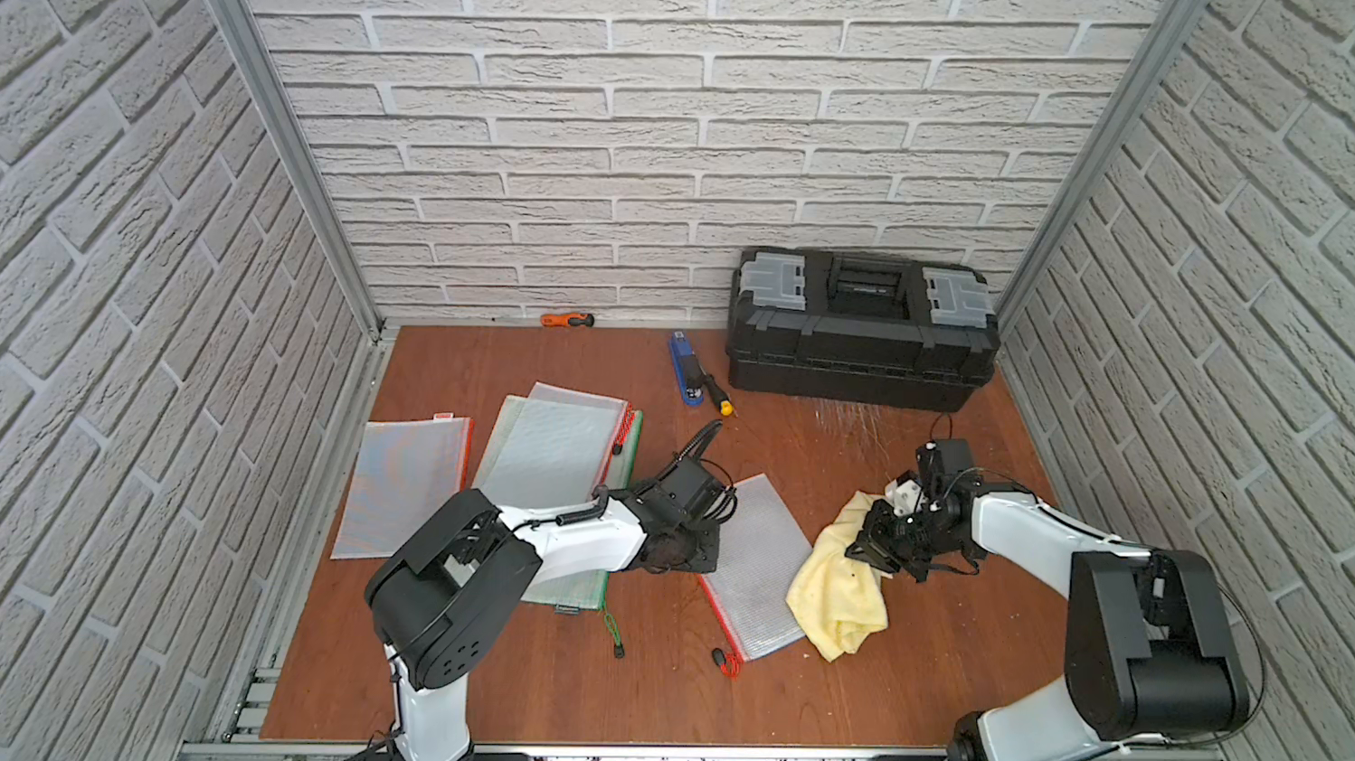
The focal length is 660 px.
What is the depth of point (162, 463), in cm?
73.4
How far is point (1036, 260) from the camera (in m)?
1.115
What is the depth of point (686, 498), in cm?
73.8
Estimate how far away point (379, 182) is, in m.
1.044
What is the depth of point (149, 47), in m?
0.708
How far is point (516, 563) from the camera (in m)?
0.491
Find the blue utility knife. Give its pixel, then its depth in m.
(688, 367), 1.158 m
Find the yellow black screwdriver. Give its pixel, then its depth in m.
(724, 404), 1.093 m
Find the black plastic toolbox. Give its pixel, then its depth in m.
(806, 322), 1.003 m
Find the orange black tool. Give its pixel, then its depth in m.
(546, 320), 1.237 m
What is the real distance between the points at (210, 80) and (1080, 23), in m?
1.109
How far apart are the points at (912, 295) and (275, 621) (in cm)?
106.2
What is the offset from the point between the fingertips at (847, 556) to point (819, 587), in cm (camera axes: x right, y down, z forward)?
-4.3, 3.9, -1.5
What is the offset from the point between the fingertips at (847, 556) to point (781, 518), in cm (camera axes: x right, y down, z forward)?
-7.9, -4.1, 6.7
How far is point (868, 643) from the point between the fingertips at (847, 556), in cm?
11.7
